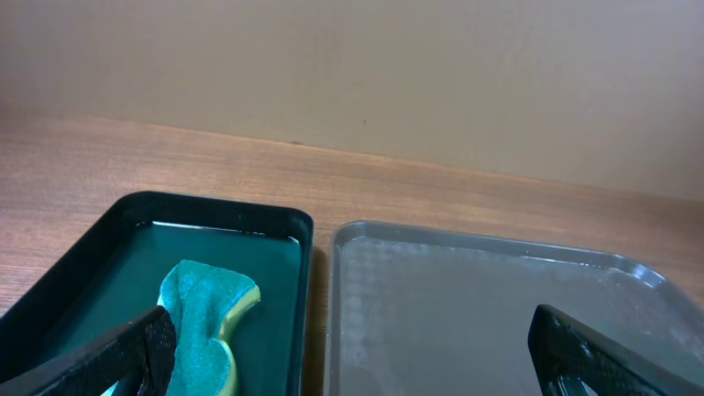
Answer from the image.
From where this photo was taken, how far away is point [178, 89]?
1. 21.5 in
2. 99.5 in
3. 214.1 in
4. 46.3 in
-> 1.
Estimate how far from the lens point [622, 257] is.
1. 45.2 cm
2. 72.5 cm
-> 1.
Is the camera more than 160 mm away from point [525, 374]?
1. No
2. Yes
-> 2.
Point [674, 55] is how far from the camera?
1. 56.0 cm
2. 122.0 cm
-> 1.
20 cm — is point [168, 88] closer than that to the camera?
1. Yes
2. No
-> 2.
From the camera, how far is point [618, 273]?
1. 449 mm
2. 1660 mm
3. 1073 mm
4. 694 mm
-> 1.
